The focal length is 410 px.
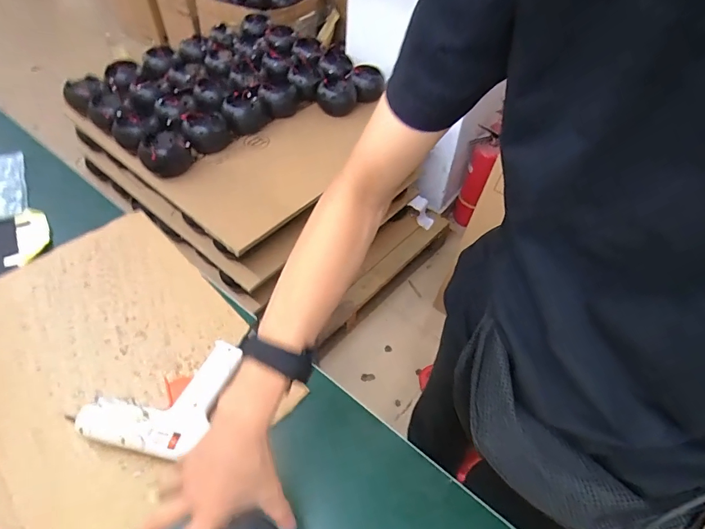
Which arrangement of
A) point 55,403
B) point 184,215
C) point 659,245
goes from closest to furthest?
point 659,245
point 55,403
point 184,215

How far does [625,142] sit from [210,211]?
107.6cm

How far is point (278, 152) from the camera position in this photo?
4.057 feet

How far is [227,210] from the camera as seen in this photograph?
1.163 meters

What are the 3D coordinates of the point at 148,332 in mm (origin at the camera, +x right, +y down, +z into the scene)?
(-314, 105, 635)

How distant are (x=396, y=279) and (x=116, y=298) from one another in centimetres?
104.5

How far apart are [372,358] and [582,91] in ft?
4.212

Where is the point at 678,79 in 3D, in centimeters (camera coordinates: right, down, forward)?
(16.0, -9.0, 20.2)

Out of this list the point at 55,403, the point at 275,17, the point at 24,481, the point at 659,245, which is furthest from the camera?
the point at 275,17

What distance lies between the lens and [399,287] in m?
1.566

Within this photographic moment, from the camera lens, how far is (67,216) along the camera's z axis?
78.9 cm

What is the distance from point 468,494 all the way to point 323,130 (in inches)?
42.40

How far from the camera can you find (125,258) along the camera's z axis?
28.31 inches

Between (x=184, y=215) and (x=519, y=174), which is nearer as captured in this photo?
(x=519, y=174)

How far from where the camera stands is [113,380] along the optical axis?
23.13 inches

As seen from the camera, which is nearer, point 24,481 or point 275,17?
point 24,481

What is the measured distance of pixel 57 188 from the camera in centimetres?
82.0

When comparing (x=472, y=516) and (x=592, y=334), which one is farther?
(x=472, y=516)

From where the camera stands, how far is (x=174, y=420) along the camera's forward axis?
52.3 centimetres

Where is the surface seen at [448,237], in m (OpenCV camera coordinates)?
(0.400, -0.111, 1.719)

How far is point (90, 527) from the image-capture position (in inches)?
18.73

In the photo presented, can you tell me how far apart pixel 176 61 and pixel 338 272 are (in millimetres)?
1261

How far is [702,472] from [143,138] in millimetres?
1235
